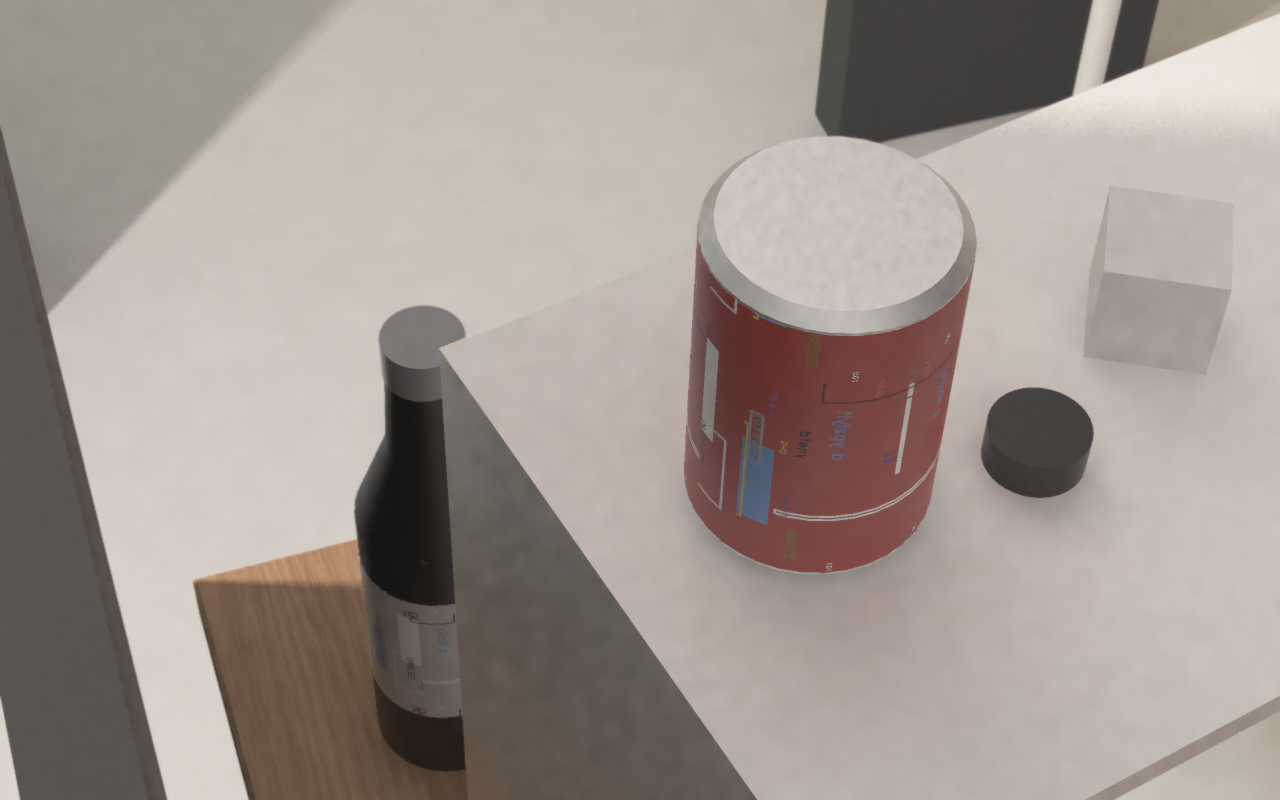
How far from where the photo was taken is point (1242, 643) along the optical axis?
2.164 feet

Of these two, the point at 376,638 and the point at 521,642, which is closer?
the point at 521,642

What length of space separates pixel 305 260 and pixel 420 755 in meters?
1.54

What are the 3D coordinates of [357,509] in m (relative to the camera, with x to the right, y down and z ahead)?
(-0.105, 0.041, 0.864)

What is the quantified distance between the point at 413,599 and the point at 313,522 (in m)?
1.36

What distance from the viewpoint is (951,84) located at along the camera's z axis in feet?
8.36

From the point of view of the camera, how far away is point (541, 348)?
2.390ft

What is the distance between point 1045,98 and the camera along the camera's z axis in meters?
2.62

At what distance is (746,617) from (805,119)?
1.99m

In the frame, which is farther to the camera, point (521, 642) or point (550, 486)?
point (521, 642)

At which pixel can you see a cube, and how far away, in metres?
(1159, 280), 0.701 metres

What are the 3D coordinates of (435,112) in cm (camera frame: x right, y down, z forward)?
(-22.9, -32.3, 260.0)

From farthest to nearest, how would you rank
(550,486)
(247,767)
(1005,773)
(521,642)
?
(247,767), (521,642), (550,486), (1005,773)

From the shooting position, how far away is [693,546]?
678 millimetres

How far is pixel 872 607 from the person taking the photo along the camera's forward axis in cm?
66.5

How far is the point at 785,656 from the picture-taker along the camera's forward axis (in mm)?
653

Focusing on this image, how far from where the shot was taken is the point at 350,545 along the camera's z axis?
3.382ft

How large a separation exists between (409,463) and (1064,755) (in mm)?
289
